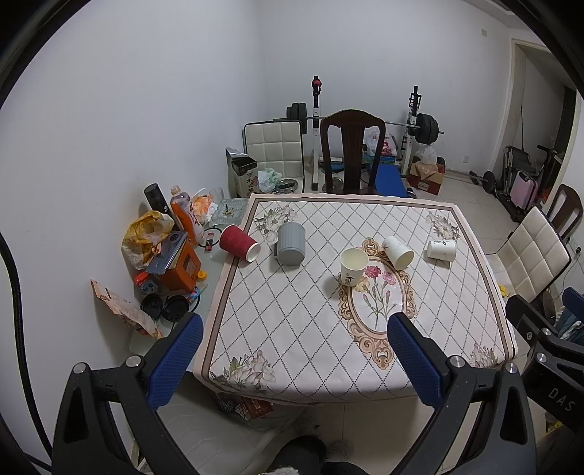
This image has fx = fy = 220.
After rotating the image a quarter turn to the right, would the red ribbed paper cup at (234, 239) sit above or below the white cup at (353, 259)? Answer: Above
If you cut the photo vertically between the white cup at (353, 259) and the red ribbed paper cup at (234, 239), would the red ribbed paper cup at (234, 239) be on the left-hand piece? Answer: Yes
